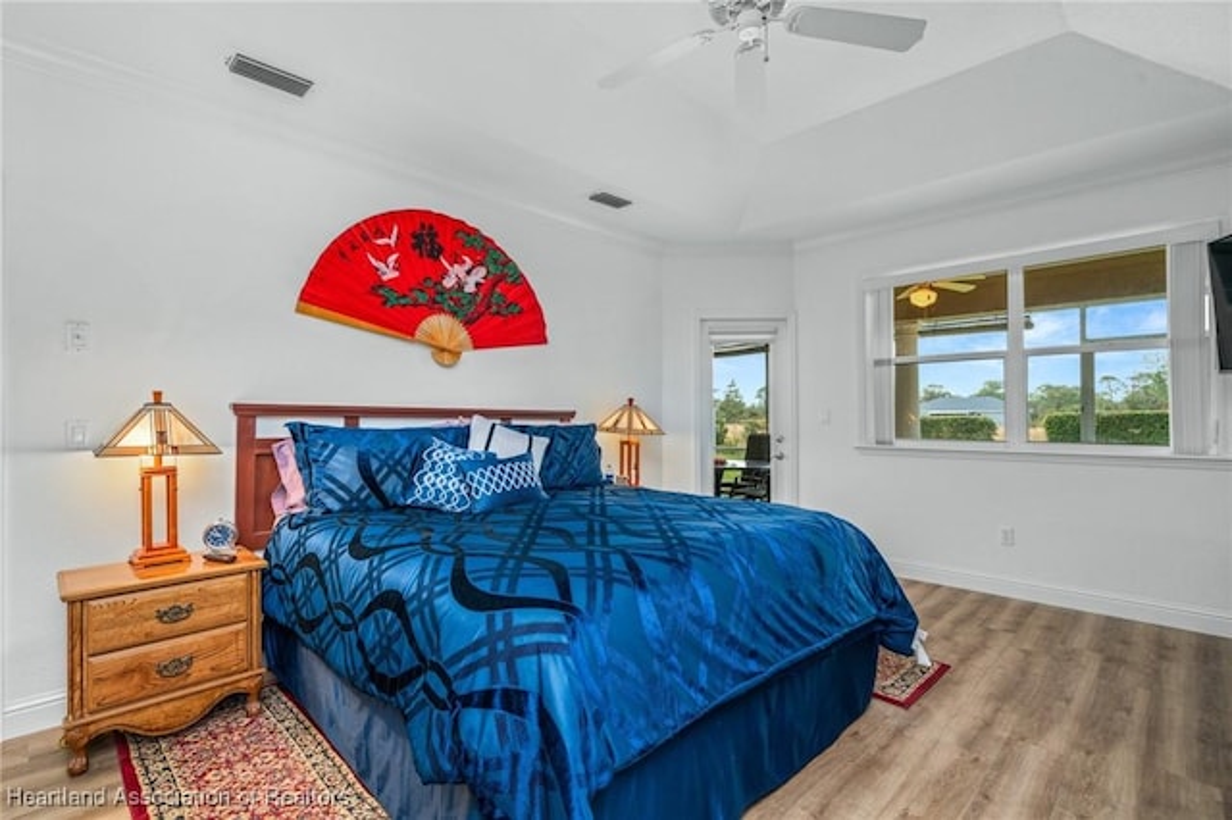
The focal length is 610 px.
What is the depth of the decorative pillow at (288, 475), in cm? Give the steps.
Endpoints: (276, 441), (292, 513)
Actual size ≈ 34.2 cm
Apparent size = √((292 − 276)² + (513 − 441)²) = 74 px
Depth = focal length × actual size ÷ apparent size = 610 × 34.2 ÷ 74 = 281.9 cm
